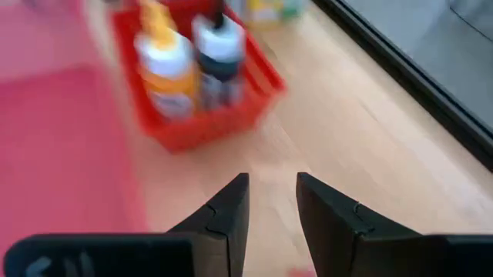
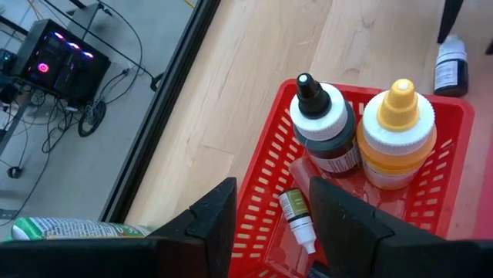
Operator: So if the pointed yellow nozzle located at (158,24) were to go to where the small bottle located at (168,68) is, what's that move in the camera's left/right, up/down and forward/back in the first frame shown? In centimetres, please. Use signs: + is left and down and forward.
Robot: (-0.2, +2.2, +1.2)
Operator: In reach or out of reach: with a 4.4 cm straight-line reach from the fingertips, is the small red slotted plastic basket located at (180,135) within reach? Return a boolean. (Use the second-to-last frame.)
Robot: false
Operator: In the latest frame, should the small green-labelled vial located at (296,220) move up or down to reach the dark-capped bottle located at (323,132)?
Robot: up
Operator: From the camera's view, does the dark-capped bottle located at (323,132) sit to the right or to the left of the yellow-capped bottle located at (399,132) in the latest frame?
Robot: left
